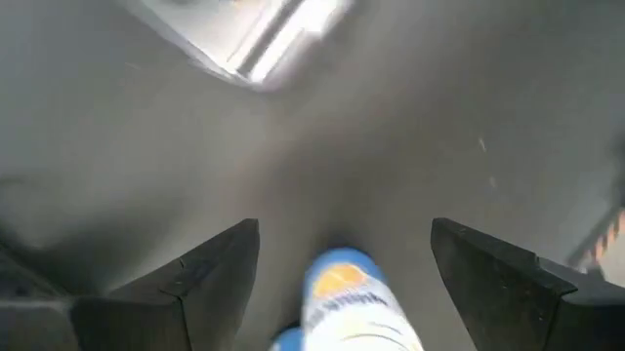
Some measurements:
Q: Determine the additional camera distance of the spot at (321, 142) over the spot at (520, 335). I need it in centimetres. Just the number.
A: 19.6
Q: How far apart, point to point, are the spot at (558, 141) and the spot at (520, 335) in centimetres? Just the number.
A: 26.7
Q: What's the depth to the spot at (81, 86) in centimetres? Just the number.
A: 25.3
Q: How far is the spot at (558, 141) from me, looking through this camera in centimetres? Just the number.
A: 26.7
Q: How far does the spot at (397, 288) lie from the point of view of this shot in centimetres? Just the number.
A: 27.7
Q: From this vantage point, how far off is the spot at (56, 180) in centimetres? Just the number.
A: 26.0
